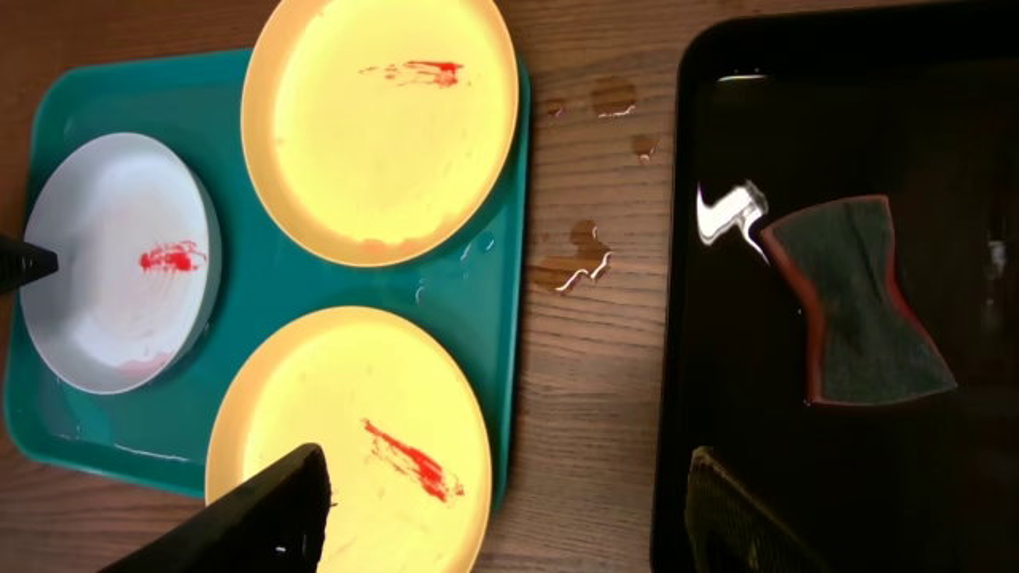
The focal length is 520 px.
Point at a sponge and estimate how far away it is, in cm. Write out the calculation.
Location: (876, 363)
Endpoints: (828, 204), (885, 403)
Size in pixels = √((885 − 828)² + (403 − 204)²) = 207 px
Real size ≈ 8.8 cm
Distance from the camera = focal length × real size ÷ size in pixels = 520 × 8.8 ÷ 207 = 22.1 cm
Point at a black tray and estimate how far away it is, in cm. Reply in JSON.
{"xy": [879, 110], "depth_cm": 24.6}
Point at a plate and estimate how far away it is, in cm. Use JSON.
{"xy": [384, 89], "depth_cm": 31.6}
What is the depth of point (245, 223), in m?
0.357
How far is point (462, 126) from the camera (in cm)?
29.9
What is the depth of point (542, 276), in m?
0.293
